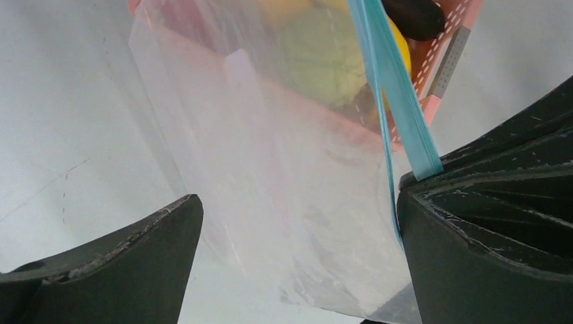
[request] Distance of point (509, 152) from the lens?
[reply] That's 12.4 cm.
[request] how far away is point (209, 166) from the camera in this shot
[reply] Point (209, 166) sits about 37.6 cm away.
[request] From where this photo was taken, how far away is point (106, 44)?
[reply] Estimated at 38.9 cm.
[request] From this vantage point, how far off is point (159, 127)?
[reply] The depth is 37.8 cm.
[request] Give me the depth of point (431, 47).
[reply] 37.9 cm or so.
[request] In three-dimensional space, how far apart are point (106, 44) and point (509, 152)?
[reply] Looks like 41.0 cm.
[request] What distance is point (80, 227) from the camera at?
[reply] 36.1 cm or so.
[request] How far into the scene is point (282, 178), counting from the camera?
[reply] The depth is 37.6 cm.
